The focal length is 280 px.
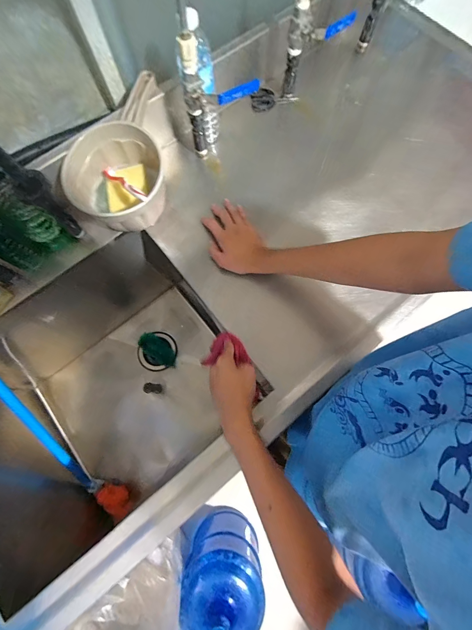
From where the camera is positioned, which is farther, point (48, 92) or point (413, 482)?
point (48, 92)

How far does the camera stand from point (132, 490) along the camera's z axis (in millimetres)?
719

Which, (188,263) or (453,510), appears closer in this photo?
(453,510)

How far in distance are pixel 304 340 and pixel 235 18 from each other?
721mm

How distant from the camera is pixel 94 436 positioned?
813mm

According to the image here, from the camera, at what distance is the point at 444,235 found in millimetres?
311

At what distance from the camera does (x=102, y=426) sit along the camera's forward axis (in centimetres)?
84.0

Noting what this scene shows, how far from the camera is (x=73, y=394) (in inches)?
33.32

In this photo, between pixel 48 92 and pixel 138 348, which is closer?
pixel 48 92

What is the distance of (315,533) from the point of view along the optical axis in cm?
33.7

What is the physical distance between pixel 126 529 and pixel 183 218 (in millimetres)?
555

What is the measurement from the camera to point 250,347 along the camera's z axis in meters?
0.555

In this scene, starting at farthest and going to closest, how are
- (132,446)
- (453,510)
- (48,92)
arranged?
1. (132,446)
2. (48,92)
3. (453,510)

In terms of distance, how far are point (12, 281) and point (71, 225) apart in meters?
0.155

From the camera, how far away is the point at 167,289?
0.875 m

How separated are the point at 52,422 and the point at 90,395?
119 millimetres

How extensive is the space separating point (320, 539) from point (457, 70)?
101.2 centimetres

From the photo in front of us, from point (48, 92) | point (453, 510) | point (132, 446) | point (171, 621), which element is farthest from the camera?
point (132, 446)

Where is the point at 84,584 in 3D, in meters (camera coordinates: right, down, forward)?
(-0.223, 0.396, 0.414)

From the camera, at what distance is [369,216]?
1.904 feet

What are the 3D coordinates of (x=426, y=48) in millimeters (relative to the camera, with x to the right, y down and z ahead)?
(473, -661, 698)

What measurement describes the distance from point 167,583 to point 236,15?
1327 mm

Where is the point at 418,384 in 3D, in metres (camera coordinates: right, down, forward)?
(0.176, 0.067, 0.270)
